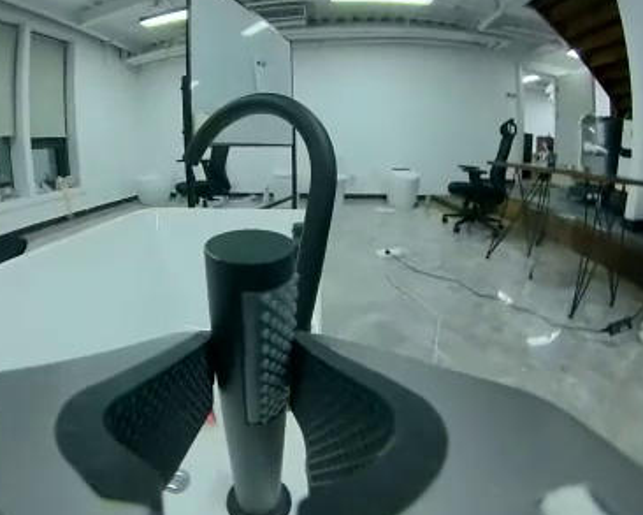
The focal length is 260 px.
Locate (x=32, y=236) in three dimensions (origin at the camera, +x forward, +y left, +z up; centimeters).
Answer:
(195.8, 327.2, 7.8)

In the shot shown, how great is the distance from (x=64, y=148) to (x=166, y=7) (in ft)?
8.084

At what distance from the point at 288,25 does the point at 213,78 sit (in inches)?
114.61

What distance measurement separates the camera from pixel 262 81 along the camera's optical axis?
1.454 metres

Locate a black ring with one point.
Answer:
[259,505]

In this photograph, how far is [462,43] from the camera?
3.259 metres

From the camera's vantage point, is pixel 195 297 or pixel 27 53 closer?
pixel 195 297

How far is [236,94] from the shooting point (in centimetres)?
121.9

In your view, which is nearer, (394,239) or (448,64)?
(394,239)

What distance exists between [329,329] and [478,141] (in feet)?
13.666

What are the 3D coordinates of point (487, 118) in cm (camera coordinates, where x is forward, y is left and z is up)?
(371.4, -275.3, 204.4)

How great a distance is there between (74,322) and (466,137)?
4885 mm

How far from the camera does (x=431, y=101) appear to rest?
11.859ft

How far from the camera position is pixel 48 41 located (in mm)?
1532

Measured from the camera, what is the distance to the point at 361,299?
151.4 cm

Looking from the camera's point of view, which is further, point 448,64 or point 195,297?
point 448,64

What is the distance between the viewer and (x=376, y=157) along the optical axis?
3.932 metres

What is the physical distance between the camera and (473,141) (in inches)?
151.64
